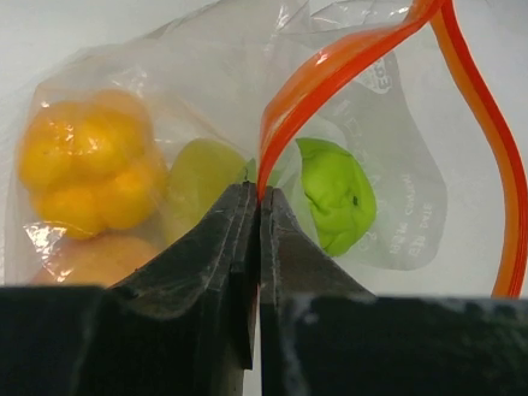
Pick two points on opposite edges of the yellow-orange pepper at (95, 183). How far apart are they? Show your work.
Physical span: about 6.7 cm
Edges: (74, 102), (107, 229)
Span in pixels = sqrt((107 - 74)^2 + (229 - 102)^2) = 131 px
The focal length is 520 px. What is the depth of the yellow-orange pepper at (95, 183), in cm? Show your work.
Distance from the camera = focal length * physical span / span in pixels = 520 * 6.7 / 131 = 26.6 cm
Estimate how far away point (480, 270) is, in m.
0.387
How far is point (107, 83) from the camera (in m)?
0.321
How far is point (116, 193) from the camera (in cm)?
25.9
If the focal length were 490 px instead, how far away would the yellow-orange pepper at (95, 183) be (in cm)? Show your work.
Distance from the camera = focal length * physical span / span in pixels = 490 * 6.7 / 131 = 25.1 cm
